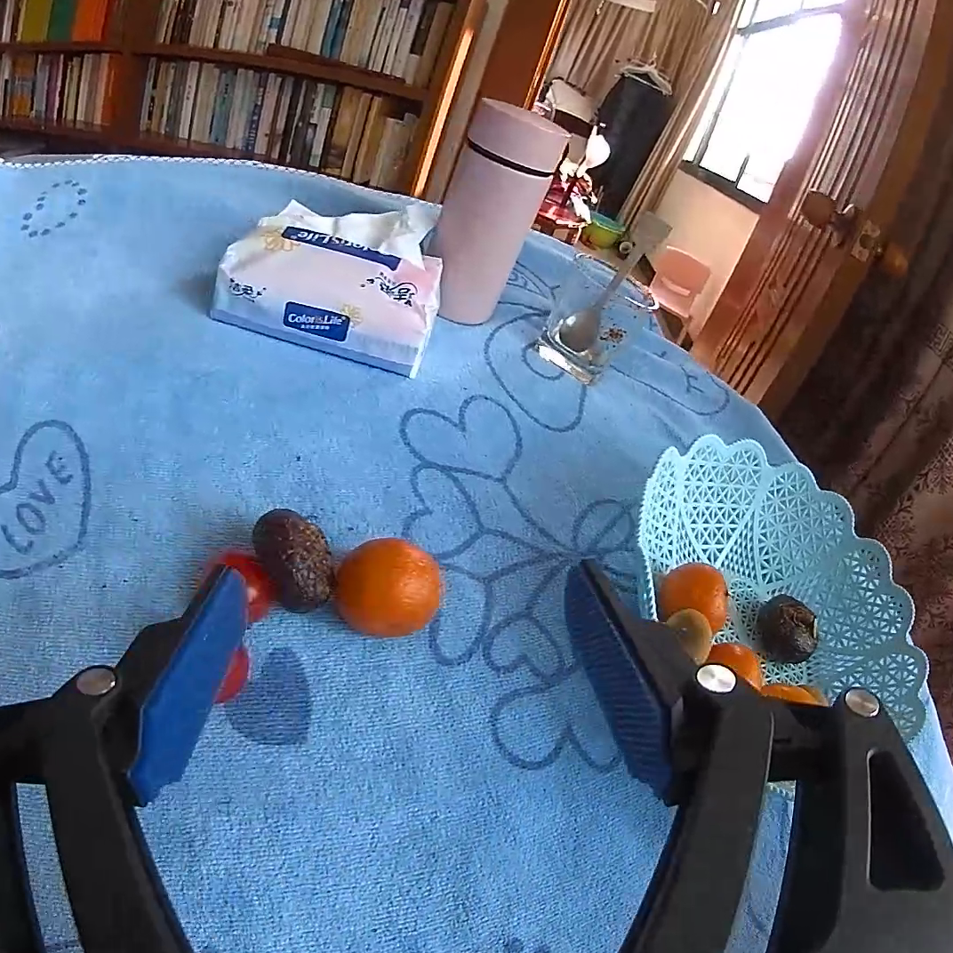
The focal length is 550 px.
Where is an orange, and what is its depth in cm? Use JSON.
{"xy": [388, 580], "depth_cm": 18.0}
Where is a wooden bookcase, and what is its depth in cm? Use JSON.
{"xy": [132, 46], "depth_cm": 102.4}
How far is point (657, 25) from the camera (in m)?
3.453
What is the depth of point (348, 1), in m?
0.923
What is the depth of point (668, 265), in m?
2.601
